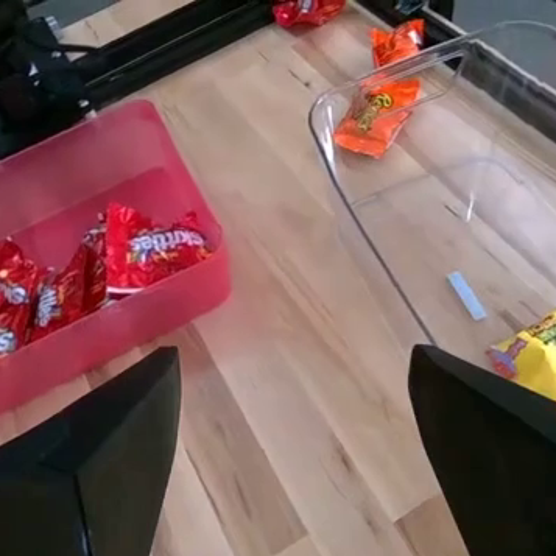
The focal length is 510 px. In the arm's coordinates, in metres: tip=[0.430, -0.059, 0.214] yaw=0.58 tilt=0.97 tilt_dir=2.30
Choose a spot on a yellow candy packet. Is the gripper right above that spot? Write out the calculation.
Yellow candy packet: pixel (538, 358)
Where the gripper would land: (355, 526)
Offset right in the picture ≈ 0.114 m
Offset up in the picture ≈ 0.079 m
Picture right, in the arm's axes = (cos(yaw), sin(yaw)) = (cos(0.58), sin(0.58)) = (0.836, 0.548)
Picture up, in the arm's axes = (-sin(yaw), cos(yaw)) = (-0.548, 0.836)
Move = offset right · picture right + offset up · picture up = 0.114 · (0.836, 0.548) + 0.079 · (-0.548, 0.836) = (0.052, 0.129) m
Target = tip + move = (0.430, -0.059) + (0.052, 0.129) = (0.482, 0.070) m
Distance to move = √(0.052² + 0.129²) = 0.139 m
Lined up (within 0.02 m)? 0.139 ≥ 0.02, so no
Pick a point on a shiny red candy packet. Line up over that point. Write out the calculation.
Shiny red candy packet: pixel (150, 249)
Where the gripper would land: (355, 526)
Offset right in the picture ≈ -0.131 m
Offset up in the picture ≈ 0.190 m
Picture right, in the arm's axes = (cos(yaw), sin(yaw)) = (cos(0.58), sin(0.58)) = (0.836, 0.548)
Picture up, in the arm's axes = (-sin(yaw), cos(yaw)) = (-0.548, 0.836)
Move = offset right · picture right + offset up · picture up = -0.131 · (0.836, 0.548) + 0.190 · (-0.548, 0.836) = (-0.214, 0.087) m
Target = tip + move = (0.430, -0.059) + (-0.214, 0.087) = (0.216, 0.028) m
Distance to move = √((-0.214)² + 0.087²) = 0.231 m
Lined up already (within 0.02 m)? 0.231 ≥ 0.02, so no
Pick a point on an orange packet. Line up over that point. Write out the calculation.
Orange packet: pixel (373, 123)
Where the gripper would land: (355, 526)
Offset right in the picture ≈ 0.049 m
Offset up in the picture ≈ 0.304 m
Picture right, in the arm's axes = (cos(yaw), sin(yaw)) = (cos(0.58), sin(0.58)) = (0.836, 0.548)
Picture up, in the arm's axes = (-sin(yaw), cos(yaw)) = (-0.548, 0.836)
Move = offset right · picture right + offset up · picture up = 0.049 · (0.836, 0.548) + 0.304 · (-0.548, 0.836) = (-0.126, 0.281) m
Target = tip + move = (0.430, -0.059) + (-0.126, 0.281) = (0.304, 0.222) m
Distance to move = √((-0.126)² + 0.281²) = 0.308 m
Lined up already (within 0.02 m)? 0.308 ≥ 0.02, so no
